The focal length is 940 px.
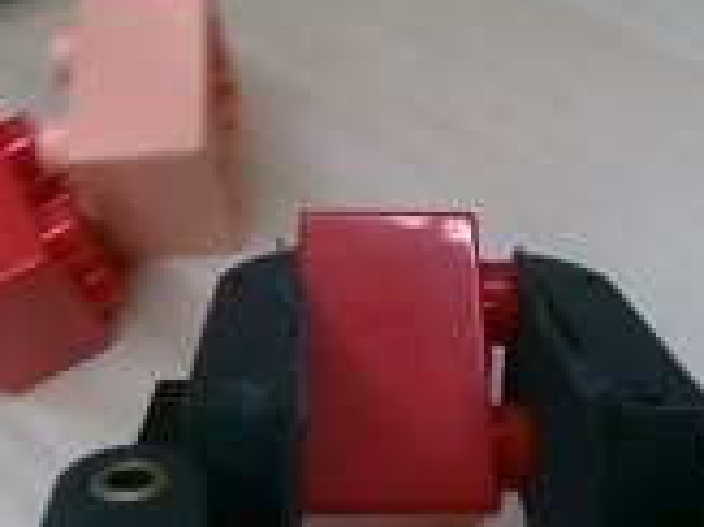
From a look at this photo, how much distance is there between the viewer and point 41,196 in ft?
0.44

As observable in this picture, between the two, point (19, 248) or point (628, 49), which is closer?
point (19, 248)

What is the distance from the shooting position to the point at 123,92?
5.16 inches

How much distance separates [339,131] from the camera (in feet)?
0.53

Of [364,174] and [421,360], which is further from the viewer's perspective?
[364,174]

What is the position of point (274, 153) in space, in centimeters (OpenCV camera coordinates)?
(-1.3, -1.9, 16.2)

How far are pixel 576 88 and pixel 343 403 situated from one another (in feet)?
0.31

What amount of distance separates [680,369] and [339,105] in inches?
3.88

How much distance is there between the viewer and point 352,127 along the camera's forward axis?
0.535 feet

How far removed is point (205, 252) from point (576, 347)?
82mm

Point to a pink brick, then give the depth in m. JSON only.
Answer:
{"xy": [157, 110], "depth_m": 0.129}

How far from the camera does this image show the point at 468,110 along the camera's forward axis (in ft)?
0.54

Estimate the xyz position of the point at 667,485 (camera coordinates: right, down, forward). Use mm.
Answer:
(25, 17, 74)

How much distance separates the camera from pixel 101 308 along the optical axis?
142 mm

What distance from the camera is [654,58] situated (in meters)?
0.17

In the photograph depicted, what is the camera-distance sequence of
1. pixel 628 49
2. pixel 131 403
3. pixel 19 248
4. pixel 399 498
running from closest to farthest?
pixel 399 498 < pixel 19 248 < pixel 131 403 < pixel 628 49

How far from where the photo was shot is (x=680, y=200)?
6.05 inches
